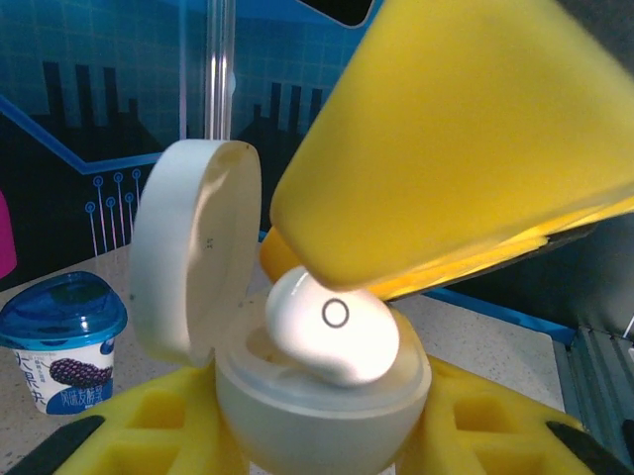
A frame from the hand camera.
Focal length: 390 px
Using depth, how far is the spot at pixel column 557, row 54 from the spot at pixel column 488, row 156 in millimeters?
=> 10 millimetres
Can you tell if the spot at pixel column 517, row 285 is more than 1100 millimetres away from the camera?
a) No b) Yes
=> a)
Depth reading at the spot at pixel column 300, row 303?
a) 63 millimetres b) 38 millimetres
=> a)
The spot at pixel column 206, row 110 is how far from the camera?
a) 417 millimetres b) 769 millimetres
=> b)
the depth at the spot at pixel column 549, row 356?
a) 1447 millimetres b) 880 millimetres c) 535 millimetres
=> c)
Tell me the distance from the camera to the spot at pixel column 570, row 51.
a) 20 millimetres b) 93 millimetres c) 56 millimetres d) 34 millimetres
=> d)
